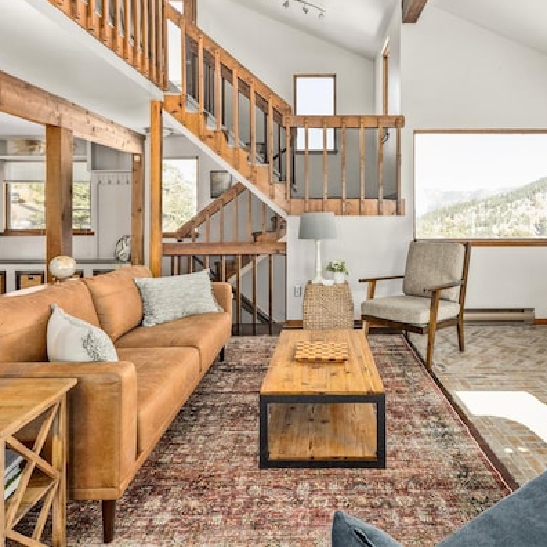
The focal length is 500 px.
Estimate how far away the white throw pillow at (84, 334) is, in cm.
232.4
